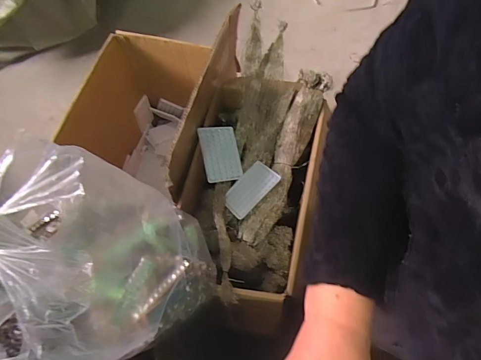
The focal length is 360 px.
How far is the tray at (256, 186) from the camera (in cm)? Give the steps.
Edges: (270, 168), (229, 210)
True span ≈ 13.4 cm
Span in the image = sqrt((270 - 229)^2 + (210 - 168)^2) = 59 px
Distance from the camera = focal length * true span / span in the image = 360 * 13.4 / 59 = 81.8 cm
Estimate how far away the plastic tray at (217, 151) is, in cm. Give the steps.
Edges: (215, 127), (226, 181)
True span ≈ 13.1 cm
Span in the image = sqrt((226 - 215)^2 + (181 - 127)^2) = 55 px
Distance from the camera = focal length * true span / span in the image = 360 * 13.1 / 55 = 85.7 cm
